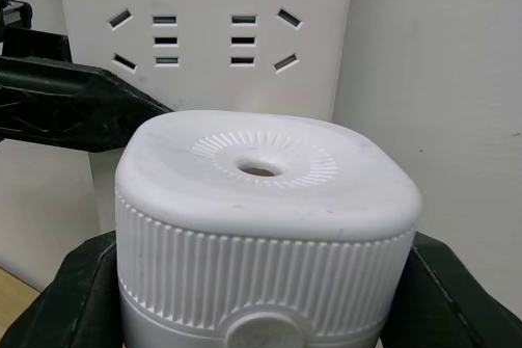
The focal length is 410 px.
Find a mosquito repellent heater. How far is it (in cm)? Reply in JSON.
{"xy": [265, 259], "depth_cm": 6.3}
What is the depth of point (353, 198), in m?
0.07
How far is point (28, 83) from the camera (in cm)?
12.3
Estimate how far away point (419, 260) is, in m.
0.07
